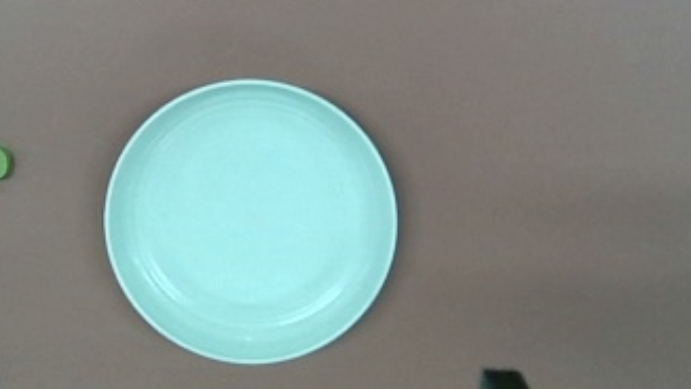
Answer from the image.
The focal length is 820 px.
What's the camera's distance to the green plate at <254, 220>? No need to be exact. 23 inches
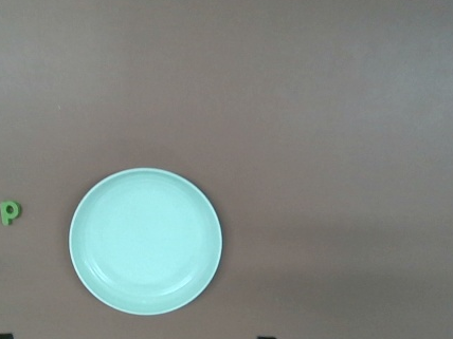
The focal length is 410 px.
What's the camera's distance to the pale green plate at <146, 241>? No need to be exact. 22 inches
